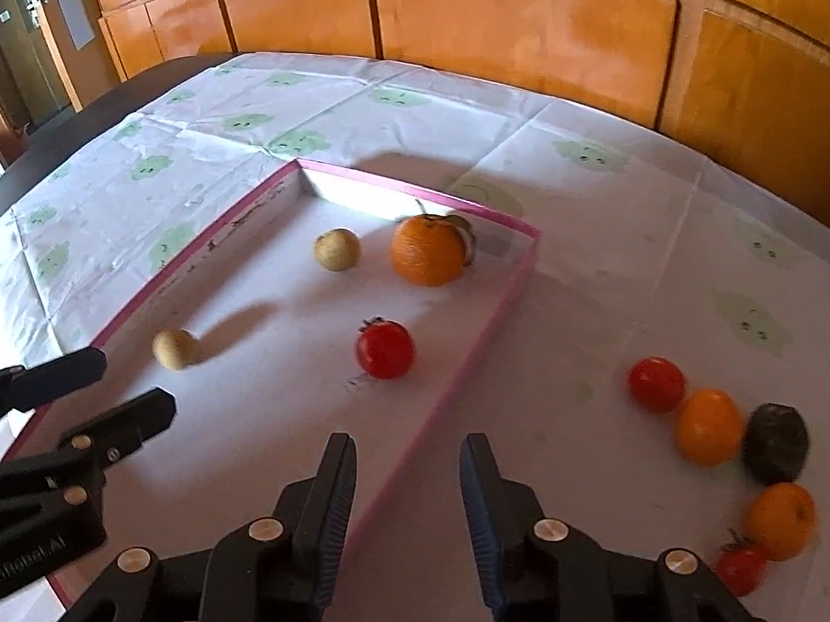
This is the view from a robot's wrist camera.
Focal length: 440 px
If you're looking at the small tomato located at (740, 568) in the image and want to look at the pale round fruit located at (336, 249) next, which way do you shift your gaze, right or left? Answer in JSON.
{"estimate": "left"}
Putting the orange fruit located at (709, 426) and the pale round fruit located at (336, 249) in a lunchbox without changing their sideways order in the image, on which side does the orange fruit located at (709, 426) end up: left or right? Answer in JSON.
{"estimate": "right"}
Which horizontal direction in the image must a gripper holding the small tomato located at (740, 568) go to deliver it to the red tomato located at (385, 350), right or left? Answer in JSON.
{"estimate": "left"}
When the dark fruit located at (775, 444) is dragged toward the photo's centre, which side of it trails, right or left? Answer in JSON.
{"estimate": "right"}
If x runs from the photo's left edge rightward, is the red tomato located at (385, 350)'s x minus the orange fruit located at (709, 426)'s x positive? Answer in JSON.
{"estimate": "no"}
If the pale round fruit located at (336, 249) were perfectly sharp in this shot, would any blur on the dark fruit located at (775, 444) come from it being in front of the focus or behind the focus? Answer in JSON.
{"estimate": "in front of the focus"}
